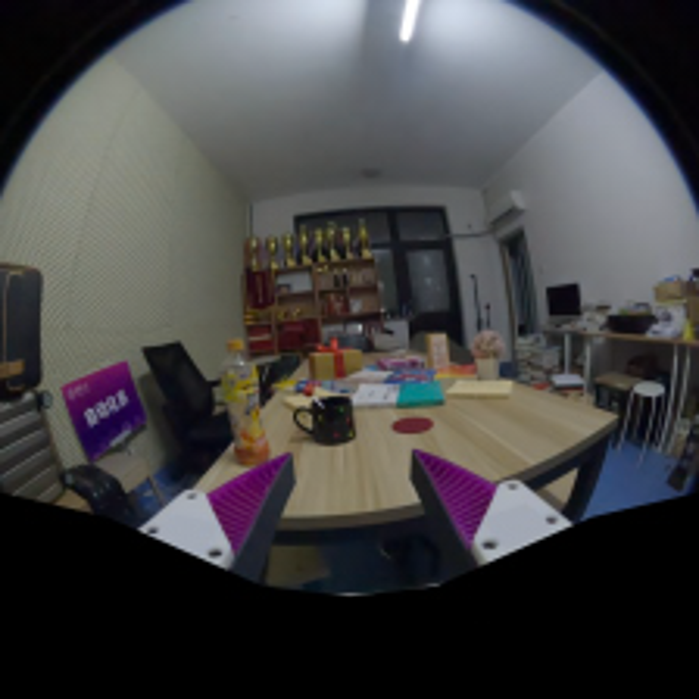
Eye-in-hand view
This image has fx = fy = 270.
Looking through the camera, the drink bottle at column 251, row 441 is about 0.42 meters away.
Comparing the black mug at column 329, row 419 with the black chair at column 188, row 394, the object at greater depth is the black chair.
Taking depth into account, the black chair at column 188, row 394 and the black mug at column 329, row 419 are 1.32 meters apart.
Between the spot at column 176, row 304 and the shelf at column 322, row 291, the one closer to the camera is the spot at column 176, row 304.
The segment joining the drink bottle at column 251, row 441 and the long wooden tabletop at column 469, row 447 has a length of 0.36 meters.
